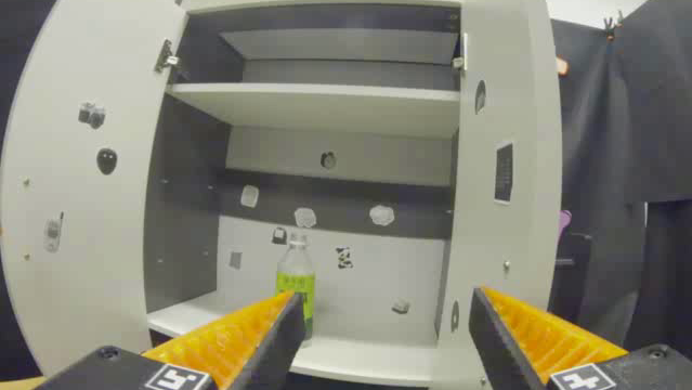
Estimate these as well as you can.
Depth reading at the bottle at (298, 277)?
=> Approximately 513mm.
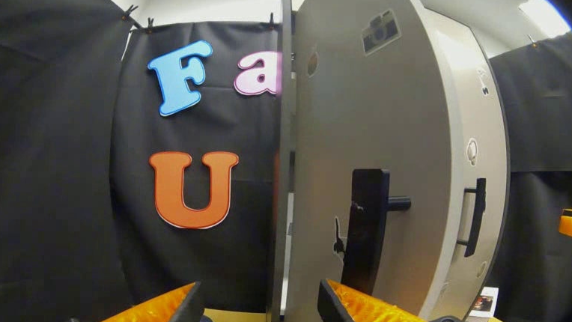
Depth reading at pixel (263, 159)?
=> Approximately 876mm.
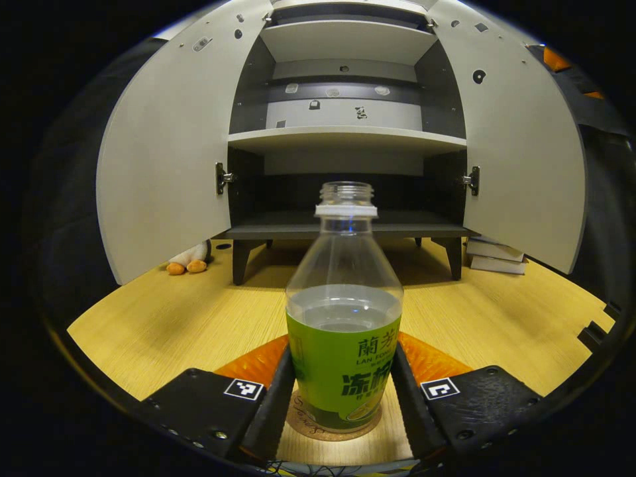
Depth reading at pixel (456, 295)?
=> Approximately 321mm.
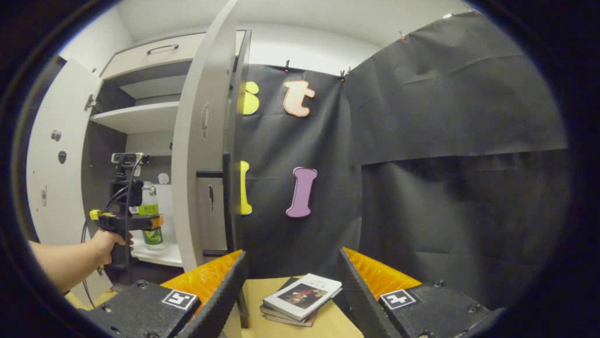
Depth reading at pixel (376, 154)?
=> Approximately 828mm.
